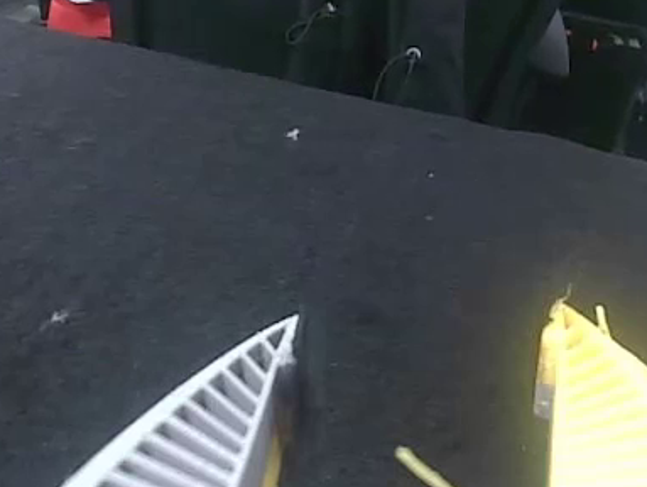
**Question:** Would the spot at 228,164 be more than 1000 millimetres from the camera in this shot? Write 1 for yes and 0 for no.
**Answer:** 0

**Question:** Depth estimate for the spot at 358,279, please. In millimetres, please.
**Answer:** 378 millimetres.

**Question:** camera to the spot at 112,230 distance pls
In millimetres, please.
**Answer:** 394 millimetres.

